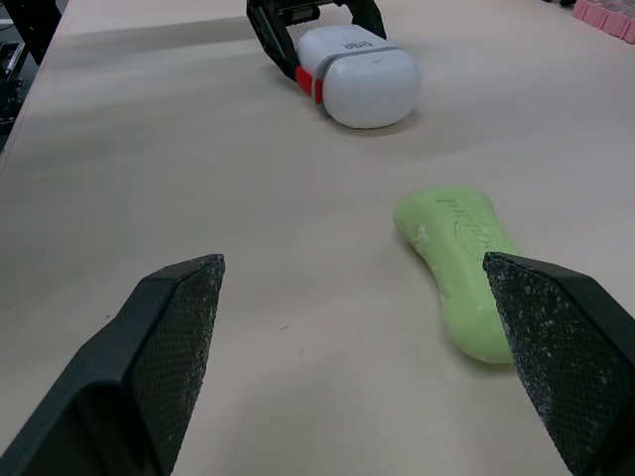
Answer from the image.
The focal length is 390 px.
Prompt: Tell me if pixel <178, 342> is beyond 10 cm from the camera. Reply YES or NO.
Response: NO.

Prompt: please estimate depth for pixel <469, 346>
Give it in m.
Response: Estimated at 0.129 m.

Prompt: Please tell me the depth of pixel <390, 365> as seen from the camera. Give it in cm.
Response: That's 13.4 cm.

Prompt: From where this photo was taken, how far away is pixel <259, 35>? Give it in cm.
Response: Approximately 29.1 cm.

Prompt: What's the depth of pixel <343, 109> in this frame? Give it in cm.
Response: Its depth is about 24.4 cm.

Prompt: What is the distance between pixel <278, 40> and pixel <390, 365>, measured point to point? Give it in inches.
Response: The distance is about 9.5 in.

